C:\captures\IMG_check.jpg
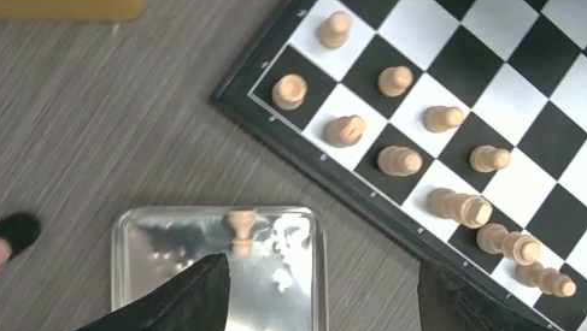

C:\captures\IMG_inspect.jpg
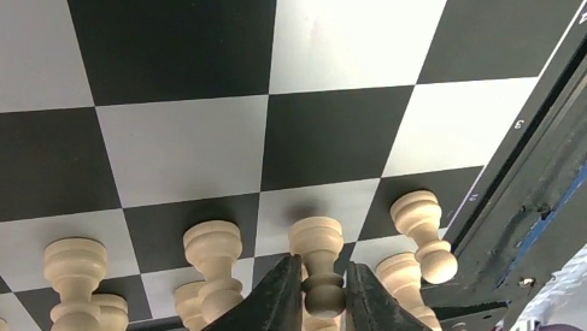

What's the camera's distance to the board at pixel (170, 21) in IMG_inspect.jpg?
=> 3.9 inches
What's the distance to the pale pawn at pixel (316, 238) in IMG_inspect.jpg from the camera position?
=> 6.1 inches
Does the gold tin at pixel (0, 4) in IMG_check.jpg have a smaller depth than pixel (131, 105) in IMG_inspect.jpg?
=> Nope
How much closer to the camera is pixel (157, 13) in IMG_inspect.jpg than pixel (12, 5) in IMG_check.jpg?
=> 6.9 inches
